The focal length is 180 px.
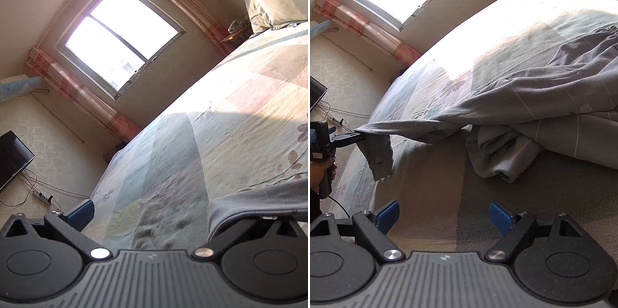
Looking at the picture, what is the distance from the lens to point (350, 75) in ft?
6.524

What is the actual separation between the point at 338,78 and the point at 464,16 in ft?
6.304

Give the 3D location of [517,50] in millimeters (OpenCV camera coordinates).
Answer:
(128, -238, 341)

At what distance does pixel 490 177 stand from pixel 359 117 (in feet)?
7.536

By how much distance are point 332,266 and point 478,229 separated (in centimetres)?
17.3

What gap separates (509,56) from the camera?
348mm

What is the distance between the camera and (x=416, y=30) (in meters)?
2.072

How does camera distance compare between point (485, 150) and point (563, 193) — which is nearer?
point (563, 193)

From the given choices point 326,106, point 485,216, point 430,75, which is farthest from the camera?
point 326,106

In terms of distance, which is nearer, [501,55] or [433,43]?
[501,55]

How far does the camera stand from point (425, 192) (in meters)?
0.295

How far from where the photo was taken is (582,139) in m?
0.137

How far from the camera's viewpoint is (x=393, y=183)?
15.70 inches

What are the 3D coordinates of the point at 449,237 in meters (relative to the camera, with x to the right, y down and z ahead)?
(-0.017, 0.108, 0.210)

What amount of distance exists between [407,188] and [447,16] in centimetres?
250.0

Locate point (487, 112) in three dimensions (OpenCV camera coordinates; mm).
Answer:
(27, -47, 193)

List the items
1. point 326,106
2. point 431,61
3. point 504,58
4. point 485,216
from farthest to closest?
point 326,106, point 431,61, point 504,58, point 485,216

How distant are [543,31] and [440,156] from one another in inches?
14.79

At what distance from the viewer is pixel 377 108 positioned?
1.423m

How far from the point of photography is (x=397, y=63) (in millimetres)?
2453

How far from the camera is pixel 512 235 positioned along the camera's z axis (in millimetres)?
72

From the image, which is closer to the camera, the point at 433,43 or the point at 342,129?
the point at 342,129

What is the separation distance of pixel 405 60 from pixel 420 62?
1464 mm
